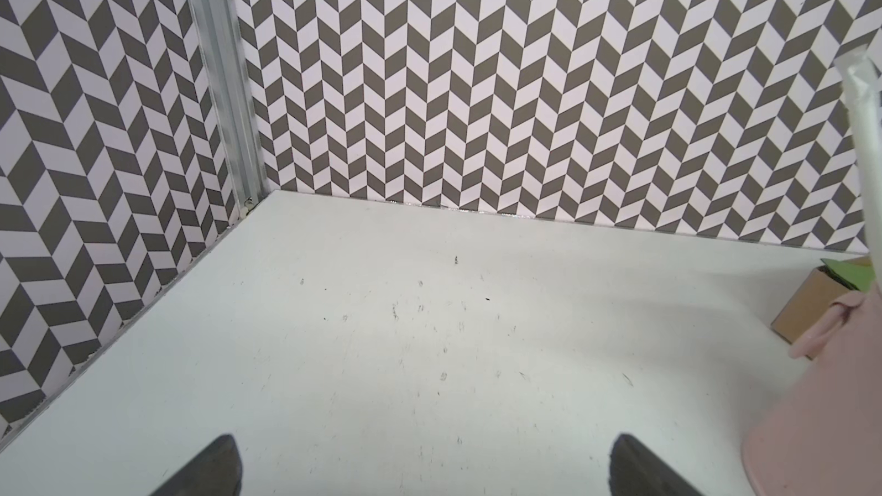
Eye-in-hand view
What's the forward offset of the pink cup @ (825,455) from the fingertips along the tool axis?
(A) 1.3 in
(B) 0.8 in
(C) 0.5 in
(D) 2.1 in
(D) 2.1 in
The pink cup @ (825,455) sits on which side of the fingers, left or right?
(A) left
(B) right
(B) right
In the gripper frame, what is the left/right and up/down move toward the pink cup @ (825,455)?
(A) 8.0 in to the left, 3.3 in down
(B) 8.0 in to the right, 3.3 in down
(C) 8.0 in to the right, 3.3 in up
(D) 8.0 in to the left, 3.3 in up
(B) 8.0 in to the right, 3.3 in down
